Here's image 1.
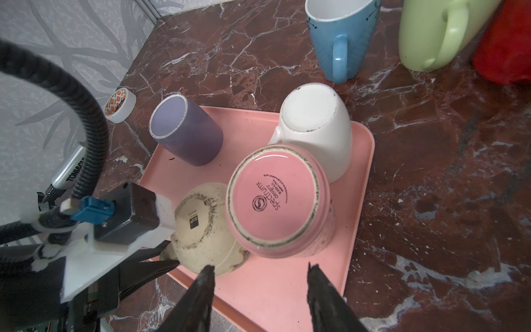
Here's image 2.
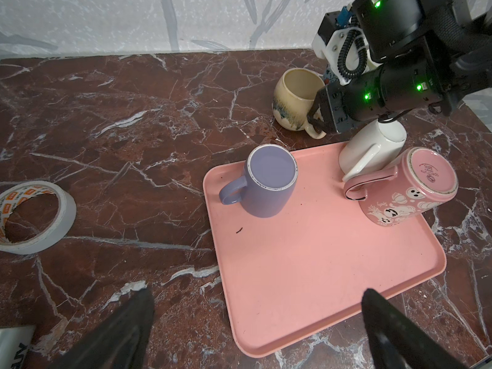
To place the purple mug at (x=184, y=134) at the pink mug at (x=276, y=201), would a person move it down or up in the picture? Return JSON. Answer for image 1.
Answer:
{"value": "down"}
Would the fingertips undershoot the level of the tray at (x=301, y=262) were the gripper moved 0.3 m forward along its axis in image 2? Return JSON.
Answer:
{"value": false}
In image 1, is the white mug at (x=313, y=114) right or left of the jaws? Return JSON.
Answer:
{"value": "right"}
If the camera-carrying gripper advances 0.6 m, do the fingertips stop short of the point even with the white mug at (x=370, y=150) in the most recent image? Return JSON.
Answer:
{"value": false}
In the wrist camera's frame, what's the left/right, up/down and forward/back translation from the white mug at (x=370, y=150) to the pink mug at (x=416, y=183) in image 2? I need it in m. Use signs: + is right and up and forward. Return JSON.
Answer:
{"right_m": 0.029, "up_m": -0.052, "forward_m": -0.063}
